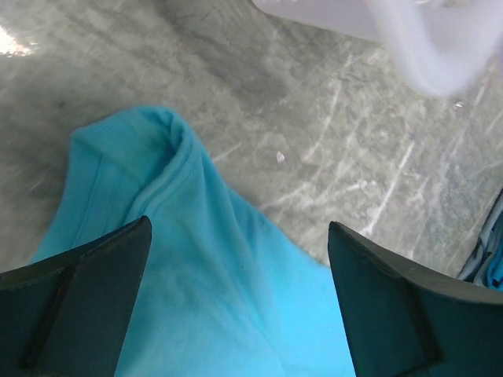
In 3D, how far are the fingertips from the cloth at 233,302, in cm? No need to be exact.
8
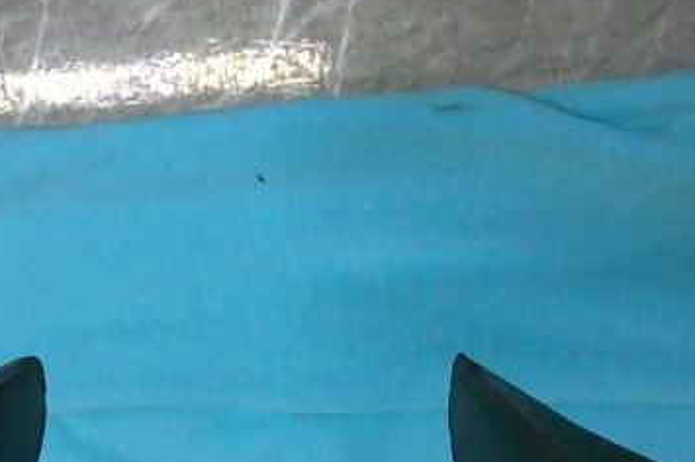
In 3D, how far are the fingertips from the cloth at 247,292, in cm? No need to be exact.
10
